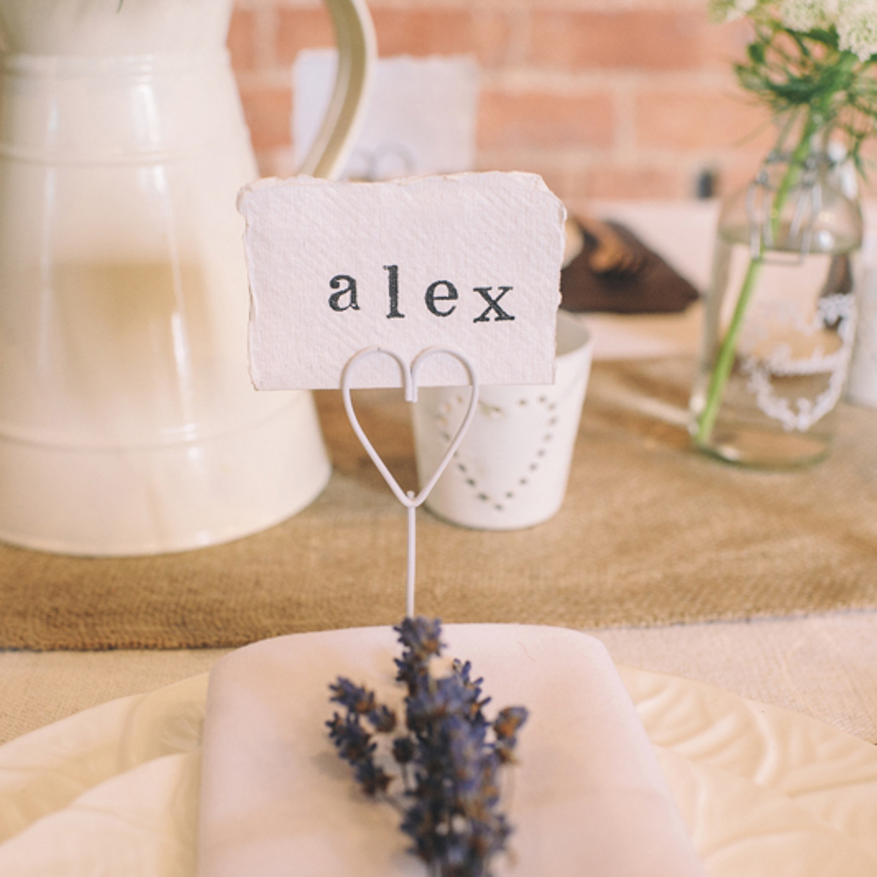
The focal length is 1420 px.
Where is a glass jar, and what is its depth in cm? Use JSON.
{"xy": [780, 315], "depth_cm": 53.6}
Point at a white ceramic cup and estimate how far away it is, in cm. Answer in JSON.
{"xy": [506, 442], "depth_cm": 47.9}
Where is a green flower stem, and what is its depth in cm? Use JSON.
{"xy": [747, 290], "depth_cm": 52.6}
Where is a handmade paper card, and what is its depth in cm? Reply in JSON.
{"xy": [403, 279], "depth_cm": 37.8}
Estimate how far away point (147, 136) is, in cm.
44.0
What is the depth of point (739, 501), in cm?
52.0
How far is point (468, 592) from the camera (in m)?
0.462
